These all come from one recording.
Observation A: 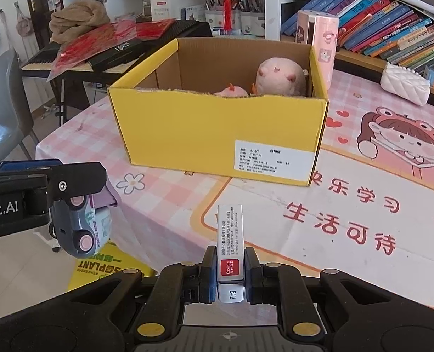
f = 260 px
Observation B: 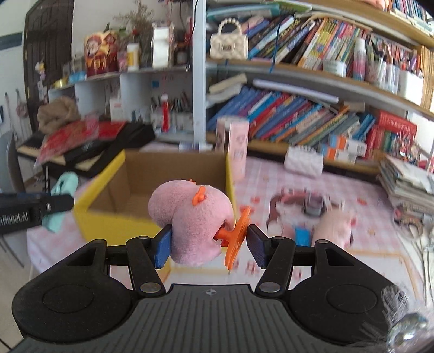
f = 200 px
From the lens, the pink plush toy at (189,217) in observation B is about 12.2 centimeters away.
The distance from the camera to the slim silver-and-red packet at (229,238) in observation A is 12.8 centimeters.
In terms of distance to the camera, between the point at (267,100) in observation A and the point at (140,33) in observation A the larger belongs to the point at (140,33) in observation A.
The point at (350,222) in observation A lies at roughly 26.1 centimeters from the camera.
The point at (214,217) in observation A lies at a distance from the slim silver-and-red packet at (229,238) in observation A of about 15.1 centimeters.
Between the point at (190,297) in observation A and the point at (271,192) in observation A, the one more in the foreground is the point at (190,297) in observation A.
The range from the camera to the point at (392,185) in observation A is 29.5 centimeters.
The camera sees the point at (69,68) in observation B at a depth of 84.2 centimeters.
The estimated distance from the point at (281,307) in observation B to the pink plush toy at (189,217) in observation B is 8.3 centimeters.
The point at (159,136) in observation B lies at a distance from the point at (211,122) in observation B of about 23.9 centimeters.
